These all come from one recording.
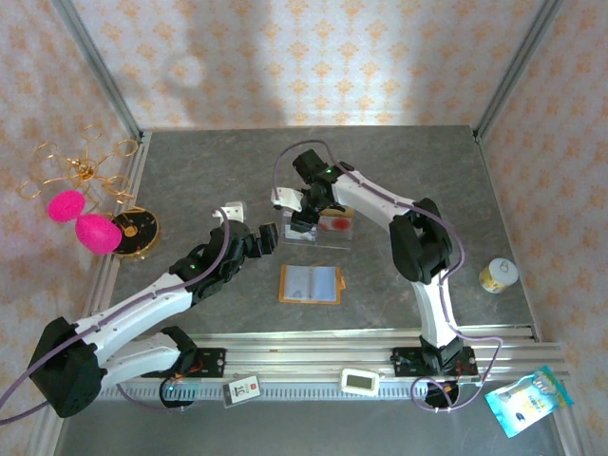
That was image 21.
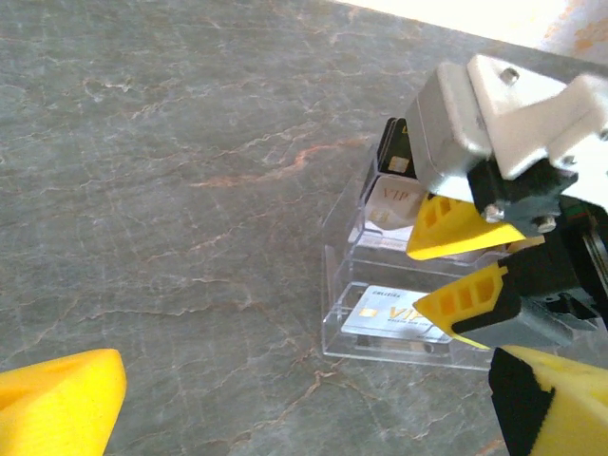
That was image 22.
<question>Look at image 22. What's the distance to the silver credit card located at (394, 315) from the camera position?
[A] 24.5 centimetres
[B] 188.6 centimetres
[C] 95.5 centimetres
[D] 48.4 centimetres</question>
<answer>A</answer>
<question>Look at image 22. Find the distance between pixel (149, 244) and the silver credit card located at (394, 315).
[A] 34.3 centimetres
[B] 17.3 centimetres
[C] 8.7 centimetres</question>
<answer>B</answer>
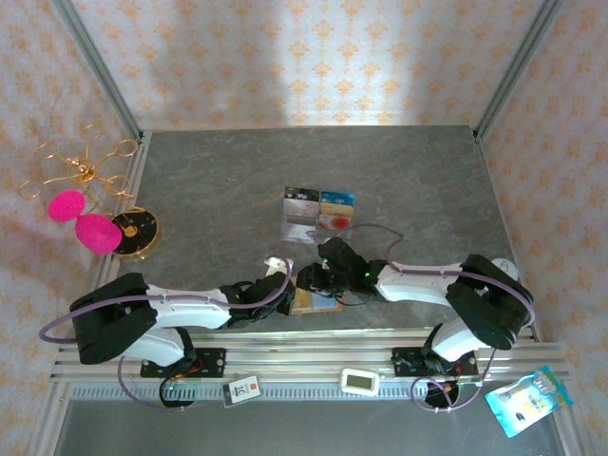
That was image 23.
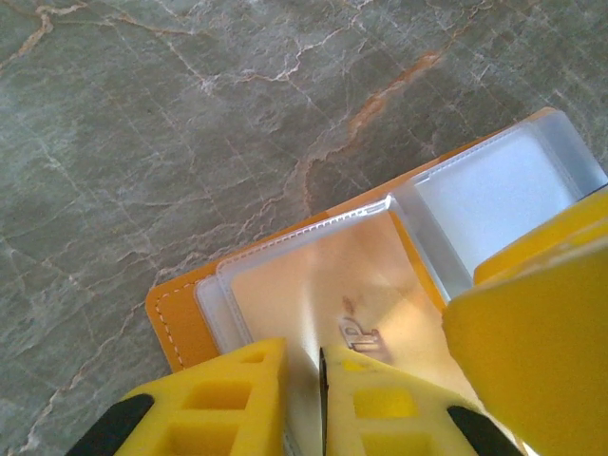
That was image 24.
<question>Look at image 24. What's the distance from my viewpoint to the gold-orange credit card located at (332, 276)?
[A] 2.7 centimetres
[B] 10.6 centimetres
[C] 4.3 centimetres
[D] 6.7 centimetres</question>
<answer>B</answer>
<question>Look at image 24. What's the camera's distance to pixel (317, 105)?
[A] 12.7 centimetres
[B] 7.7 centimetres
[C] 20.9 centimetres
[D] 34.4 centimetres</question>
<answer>A</answer>
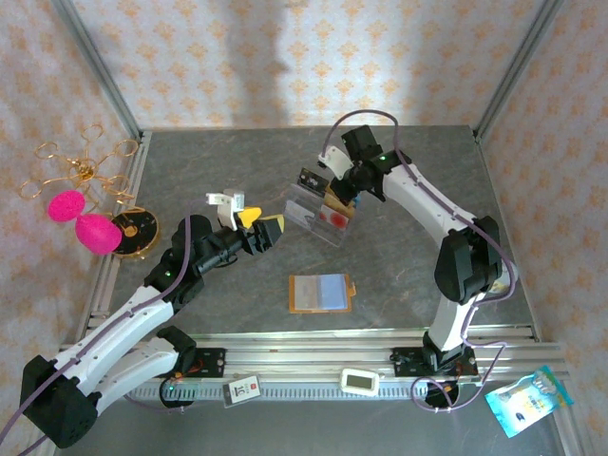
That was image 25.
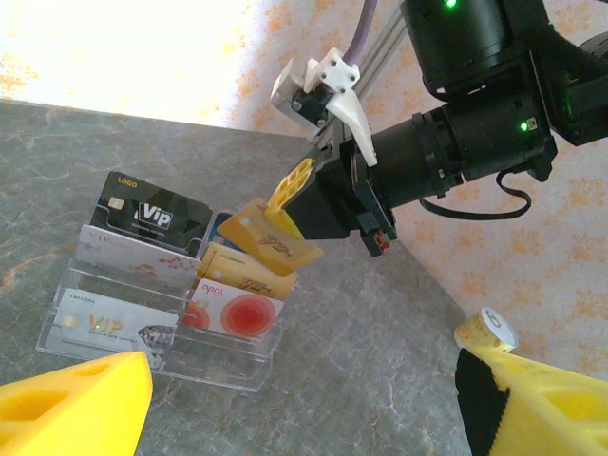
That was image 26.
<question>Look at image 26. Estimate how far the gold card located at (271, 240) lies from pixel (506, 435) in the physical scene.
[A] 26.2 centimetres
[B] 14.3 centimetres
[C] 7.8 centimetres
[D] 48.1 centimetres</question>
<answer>A</answer>
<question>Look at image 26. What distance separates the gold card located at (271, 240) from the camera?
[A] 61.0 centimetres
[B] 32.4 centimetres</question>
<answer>B</answer>
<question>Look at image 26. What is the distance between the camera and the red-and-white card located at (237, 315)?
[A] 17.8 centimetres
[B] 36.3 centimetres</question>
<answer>B</answer>
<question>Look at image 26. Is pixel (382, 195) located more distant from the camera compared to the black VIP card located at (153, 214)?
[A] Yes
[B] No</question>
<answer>B</answer>
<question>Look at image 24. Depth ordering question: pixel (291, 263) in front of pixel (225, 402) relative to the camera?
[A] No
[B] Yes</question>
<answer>A</answer>
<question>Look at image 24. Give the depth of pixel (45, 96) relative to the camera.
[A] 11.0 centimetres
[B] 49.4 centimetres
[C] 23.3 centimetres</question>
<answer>A</answer>
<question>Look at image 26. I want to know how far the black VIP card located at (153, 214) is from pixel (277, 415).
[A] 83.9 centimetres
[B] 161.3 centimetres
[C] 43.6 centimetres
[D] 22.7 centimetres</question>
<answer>D</answer>
